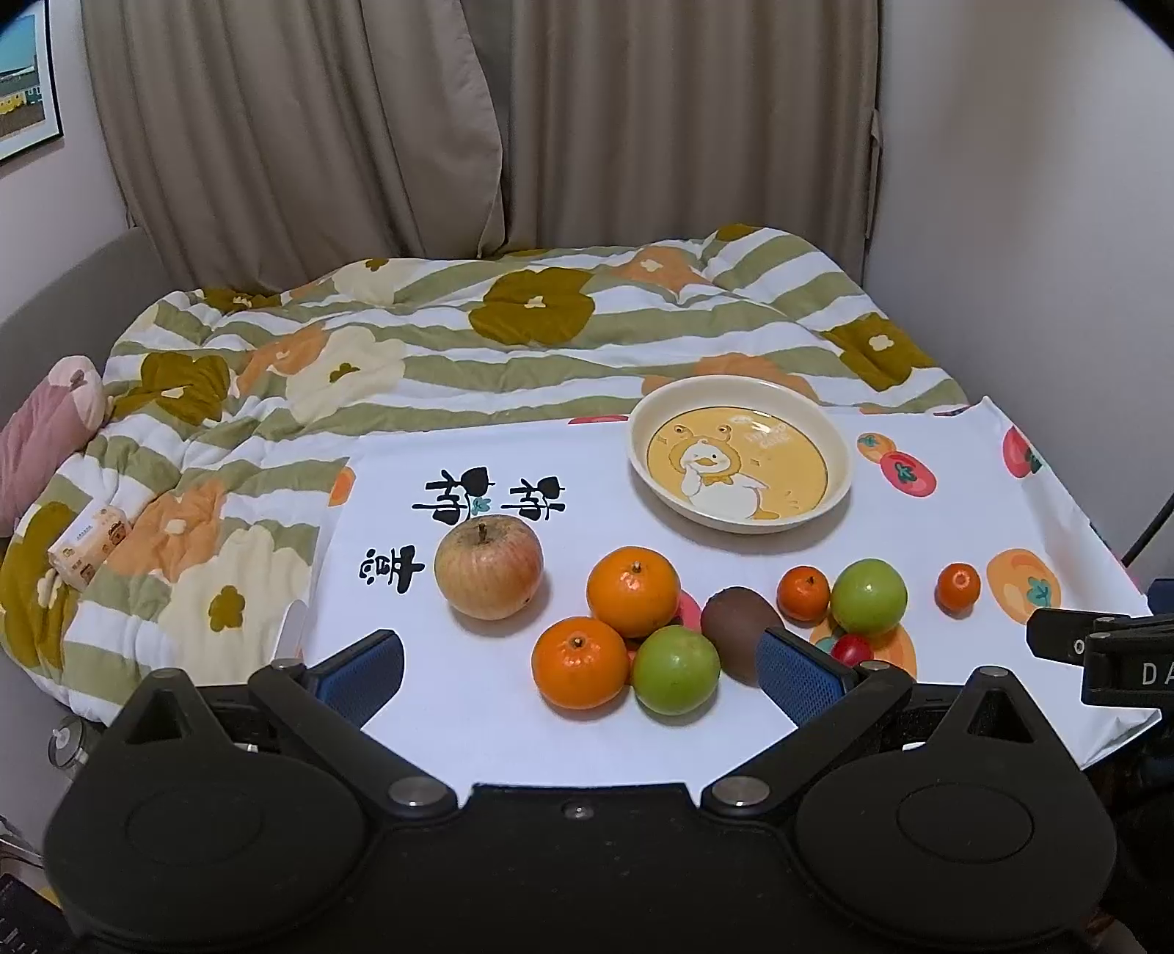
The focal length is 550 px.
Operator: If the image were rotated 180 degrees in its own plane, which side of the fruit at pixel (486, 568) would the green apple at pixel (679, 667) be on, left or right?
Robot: Left.
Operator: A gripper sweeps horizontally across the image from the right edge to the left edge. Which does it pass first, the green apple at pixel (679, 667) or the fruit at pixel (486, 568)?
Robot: The green apple.
